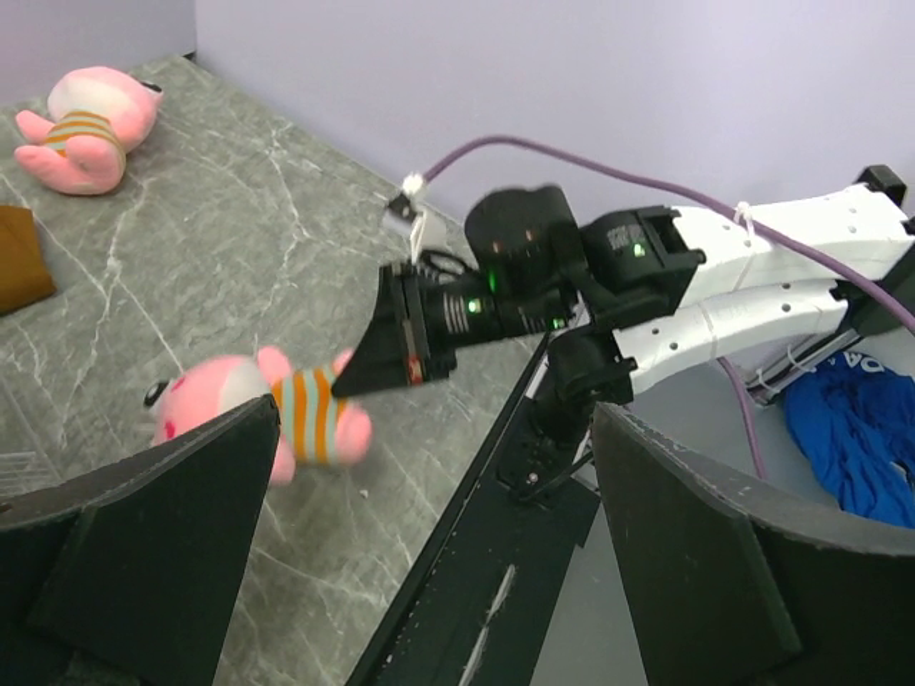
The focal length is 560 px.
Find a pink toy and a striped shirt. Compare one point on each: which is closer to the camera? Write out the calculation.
Pink toy: pixel (103, 110), depth ≈ 61.8 cm
Striped shirt: pixel (309, 410), depth ≈ 45.7 cm
Comparison: 45.7 < 61.8
Closer to the camera: striped shirt
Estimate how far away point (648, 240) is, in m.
0.394
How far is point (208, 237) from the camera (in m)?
0.649
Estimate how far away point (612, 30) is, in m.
0.621
